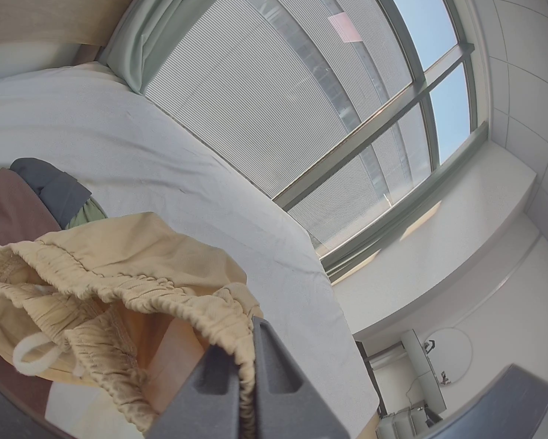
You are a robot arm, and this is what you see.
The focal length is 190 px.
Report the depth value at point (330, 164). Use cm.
approx. 148 cm

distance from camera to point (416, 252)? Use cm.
approx. 178 cm

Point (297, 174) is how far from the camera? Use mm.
approx. 1586 mm

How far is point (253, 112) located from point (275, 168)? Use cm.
approx. 46 cm

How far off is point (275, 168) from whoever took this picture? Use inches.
approx. 58 in

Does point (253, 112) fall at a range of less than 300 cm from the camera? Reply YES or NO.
YES

